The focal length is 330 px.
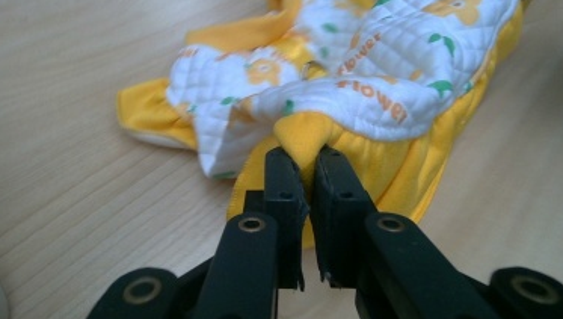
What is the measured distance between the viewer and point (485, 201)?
225 millimetres

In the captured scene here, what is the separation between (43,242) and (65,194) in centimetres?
2.9

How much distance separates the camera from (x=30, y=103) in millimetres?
211

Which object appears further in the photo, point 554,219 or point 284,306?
point 554,219

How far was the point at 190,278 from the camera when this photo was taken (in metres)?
0.07

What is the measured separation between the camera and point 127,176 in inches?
7.76

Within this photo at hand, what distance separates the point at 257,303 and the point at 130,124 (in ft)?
0.59

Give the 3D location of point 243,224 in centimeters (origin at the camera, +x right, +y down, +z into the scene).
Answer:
(-0.8, 1.4, 7.2)

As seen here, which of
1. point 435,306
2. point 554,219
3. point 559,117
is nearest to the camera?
point 435,306

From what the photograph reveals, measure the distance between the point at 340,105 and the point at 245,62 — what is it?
11.9cm

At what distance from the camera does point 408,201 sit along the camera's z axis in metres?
0.17

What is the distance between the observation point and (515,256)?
0.21m

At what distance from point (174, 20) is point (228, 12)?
4.7 cm

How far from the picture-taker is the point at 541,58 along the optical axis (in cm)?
31.2

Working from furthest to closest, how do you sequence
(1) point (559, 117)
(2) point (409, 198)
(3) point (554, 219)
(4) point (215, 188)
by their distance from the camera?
(1) point (559, 117), (3) point (554, 219), (4) point (215, 188), (2) point (409, 198)

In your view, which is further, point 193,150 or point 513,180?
point 513,180

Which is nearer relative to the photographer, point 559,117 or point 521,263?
point 521,263

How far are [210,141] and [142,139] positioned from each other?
0.05 metres

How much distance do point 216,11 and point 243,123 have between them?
159 millimetres

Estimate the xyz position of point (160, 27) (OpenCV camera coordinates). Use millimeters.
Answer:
(-99, -108, 262)

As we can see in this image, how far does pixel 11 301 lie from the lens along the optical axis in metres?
0.16

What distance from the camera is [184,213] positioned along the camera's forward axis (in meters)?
0.19

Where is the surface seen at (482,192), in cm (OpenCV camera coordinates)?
(13.7, 2.3, 22.8)
